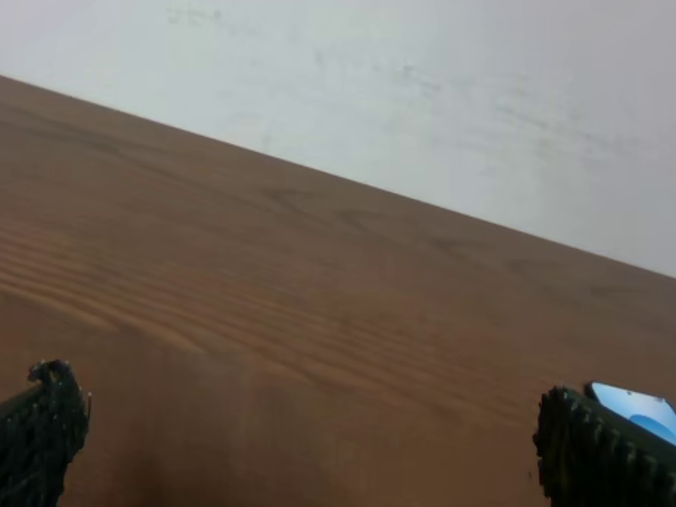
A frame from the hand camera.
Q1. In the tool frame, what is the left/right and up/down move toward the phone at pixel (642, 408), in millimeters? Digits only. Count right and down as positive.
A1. +267, +215

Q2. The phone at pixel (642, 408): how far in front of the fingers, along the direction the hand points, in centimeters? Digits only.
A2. 21.3

